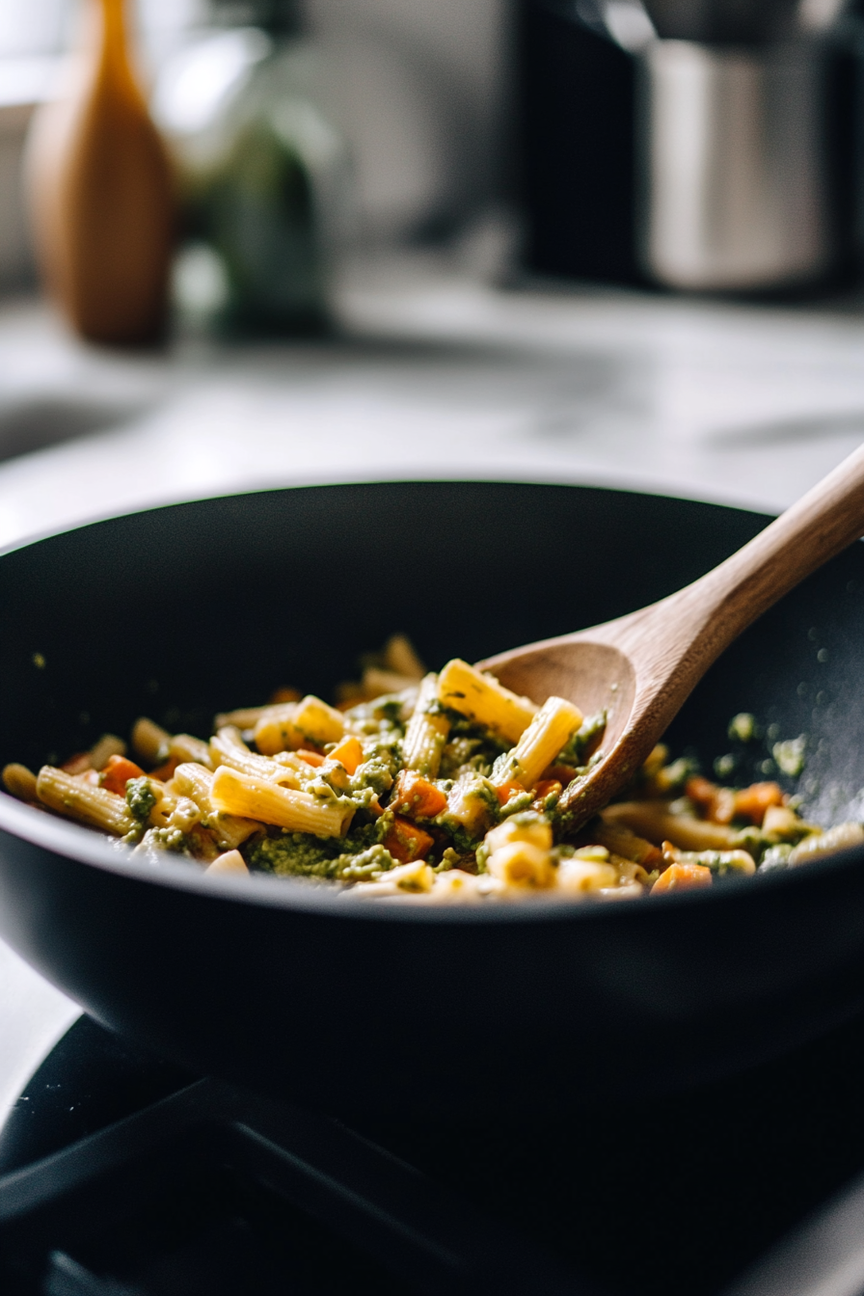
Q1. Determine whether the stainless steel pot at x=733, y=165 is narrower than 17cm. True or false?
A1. True

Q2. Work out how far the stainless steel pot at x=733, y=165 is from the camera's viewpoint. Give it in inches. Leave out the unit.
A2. 46.4

